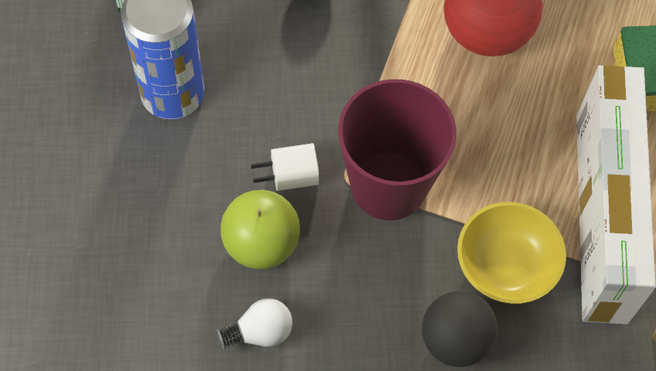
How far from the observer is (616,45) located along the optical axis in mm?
1083

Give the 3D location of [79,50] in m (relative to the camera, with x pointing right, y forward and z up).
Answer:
(-0.210, 1.089, 0.114)

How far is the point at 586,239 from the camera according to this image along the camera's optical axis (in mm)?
999

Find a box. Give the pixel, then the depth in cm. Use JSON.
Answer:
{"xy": [614, 196], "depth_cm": 94.7}

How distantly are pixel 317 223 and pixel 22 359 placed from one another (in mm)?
250

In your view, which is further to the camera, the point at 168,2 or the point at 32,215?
the point at 32,215

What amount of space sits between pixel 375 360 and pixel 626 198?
0.735ft

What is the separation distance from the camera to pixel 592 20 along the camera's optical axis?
3.641 feet

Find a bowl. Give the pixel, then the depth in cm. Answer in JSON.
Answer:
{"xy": [511, 252], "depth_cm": 101.7}

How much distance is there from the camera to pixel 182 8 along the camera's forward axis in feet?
3.12

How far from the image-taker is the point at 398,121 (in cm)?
101.2

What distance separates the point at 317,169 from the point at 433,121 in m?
0.10

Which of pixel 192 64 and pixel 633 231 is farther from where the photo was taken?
pixel 192 64

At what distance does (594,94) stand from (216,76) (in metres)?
0.31

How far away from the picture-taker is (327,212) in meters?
1.03

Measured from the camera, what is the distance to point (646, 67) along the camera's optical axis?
105.1cm

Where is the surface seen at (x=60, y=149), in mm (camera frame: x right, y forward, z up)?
(-218, 1051, 29)

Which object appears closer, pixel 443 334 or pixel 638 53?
pixel 443 334

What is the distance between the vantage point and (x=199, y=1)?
1111 mm
